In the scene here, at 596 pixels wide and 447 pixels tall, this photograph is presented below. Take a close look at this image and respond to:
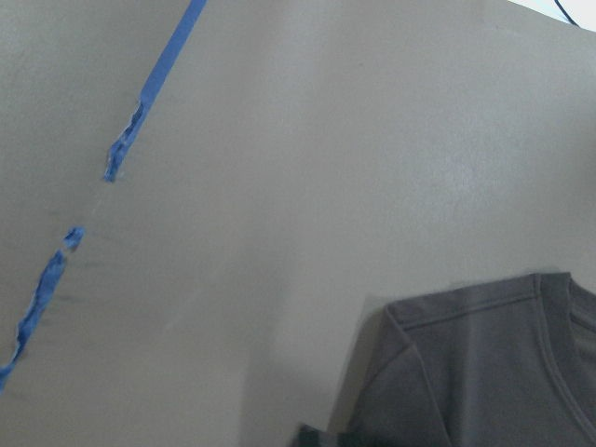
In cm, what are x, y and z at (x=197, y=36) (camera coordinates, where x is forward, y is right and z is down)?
(29.1, -6.8, -12.7)

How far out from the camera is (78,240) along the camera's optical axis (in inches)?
9.18

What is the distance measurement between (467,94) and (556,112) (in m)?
0.071

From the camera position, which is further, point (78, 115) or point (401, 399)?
point (78, 115)

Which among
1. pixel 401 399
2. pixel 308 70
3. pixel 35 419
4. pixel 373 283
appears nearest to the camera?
pixel 35 419

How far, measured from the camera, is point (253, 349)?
229mm

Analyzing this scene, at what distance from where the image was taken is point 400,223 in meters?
0.268

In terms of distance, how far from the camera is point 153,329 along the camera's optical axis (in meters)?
0.224

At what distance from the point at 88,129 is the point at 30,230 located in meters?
0.067

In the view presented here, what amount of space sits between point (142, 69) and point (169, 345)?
172 mm

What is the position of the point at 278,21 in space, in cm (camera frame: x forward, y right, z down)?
(30.7, -1.4, -14.5)

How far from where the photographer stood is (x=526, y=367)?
249 mm

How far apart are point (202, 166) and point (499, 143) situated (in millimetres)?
203

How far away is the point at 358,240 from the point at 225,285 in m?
0.082

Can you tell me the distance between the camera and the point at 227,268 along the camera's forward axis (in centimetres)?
24.1

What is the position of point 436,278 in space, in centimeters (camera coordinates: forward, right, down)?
(26.0, 8.3, 3.2)

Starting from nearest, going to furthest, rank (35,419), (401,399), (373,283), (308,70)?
(35,419)
(401,399)
(373,283)
(308,70)

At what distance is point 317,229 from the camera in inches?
10.15

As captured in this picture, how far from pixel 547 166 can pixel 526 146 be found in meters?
0.019

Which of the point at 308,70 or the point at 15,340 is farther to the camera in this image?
the point at 308,70

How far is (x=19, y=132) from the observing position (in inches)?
9.76

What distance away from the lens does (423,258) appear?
26.3cm
